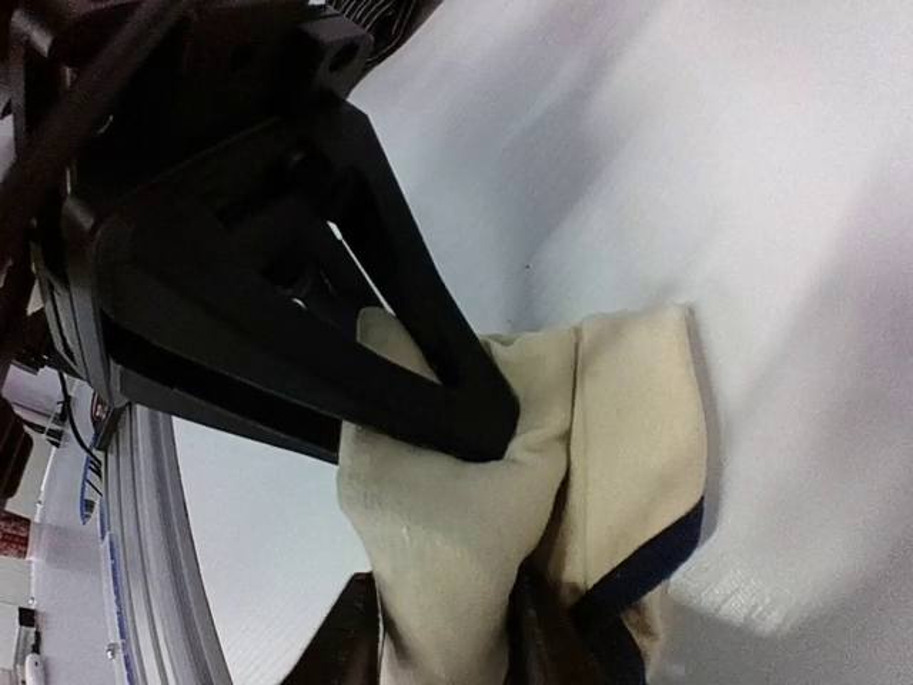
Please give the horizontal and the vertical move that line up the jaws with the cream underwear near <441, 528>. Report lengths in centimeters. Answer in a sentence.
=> Shift it 0.0 centimeters left and 2.4 centimeters up.
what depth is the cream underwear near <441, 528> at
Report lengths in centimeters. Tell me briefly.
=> Estimated at 8.0 centimeters.
